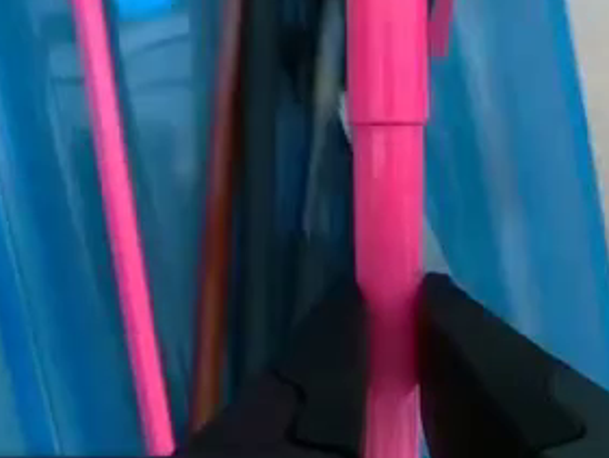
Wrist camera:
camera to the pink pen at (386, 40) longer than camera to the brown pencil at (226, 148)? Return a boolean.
false
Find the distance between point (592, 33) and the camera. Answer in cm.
26 cm
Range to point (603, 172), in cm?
26 cm
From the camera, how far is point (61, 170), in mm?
202 mm
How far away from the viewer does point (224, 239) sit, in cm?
20 cm
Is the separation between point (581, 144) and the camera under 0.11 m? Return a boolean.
false
